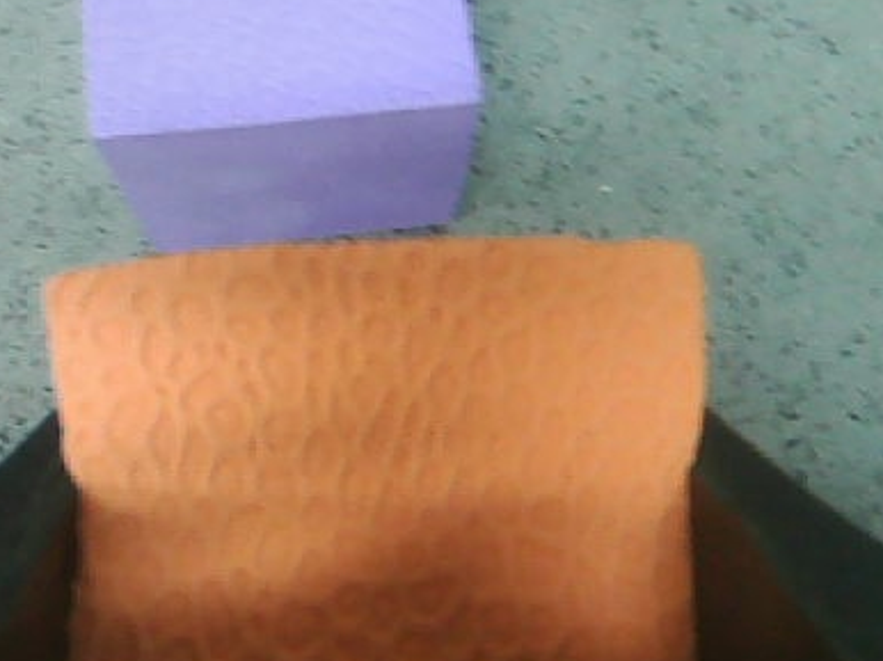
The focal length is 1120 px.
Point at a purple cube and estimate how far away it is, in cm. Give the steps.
Location: (287, 83)
Edges: (85, 30), (466, 1)
Size in pixels = √((466 − 85)² + (30 − 1)²) = 382 px
True size ≈ 5.9 cm
Distance from the camera = focal length × true size ÷ size in pixels = 1120 × 5.9 ÷ 382 = 17.3 cm
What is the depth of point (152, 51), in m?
0.172
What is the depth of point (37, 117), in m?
0.232
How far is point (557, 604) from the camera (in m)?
0.094
